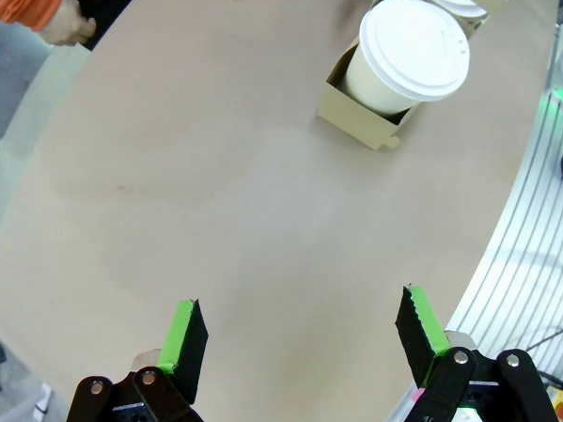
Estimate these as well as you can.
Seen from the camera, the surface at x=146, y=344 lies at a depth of 377 millimetres.
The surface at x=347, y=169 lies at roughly 389 millimetres from the camera.
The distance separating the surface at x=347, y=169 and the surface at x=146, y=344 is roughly 324 millimetres.
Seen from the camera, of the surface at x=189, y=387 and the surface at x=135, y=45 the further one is the surface at x=135, y=45.
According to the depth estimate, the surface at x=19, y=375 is 1245 millimetres from the camera.
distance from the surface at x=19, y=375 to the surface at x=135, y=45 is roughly 1800 millimetres
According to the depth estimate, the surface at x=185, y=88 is 401 millimetres from the camera.
